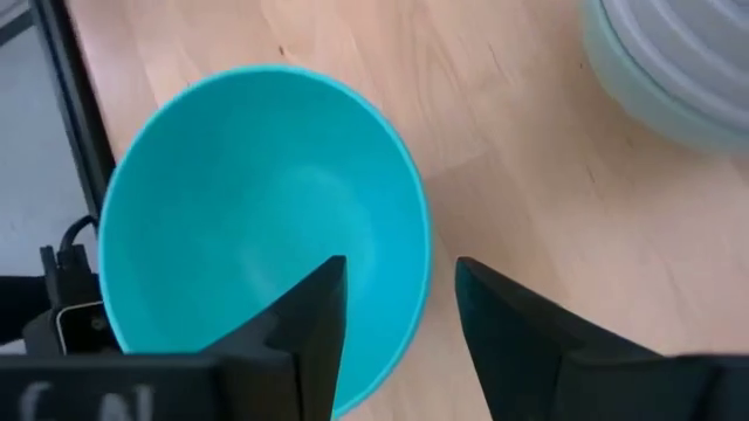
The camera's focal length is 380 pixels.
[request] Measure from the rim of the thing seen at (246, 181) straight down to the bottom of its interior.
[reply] 2.6 inches.
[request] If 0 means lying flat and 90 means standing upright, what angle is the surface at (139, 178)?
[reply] 74 deg.
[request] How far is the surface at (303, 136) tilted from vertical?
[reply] 29 deg.
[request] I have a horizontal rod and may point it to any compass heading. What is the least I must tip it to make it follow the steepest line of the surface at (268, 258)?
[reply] 20 deg.
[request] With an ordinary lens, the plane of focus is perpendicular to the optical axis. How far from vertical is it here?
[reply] 77 deg.
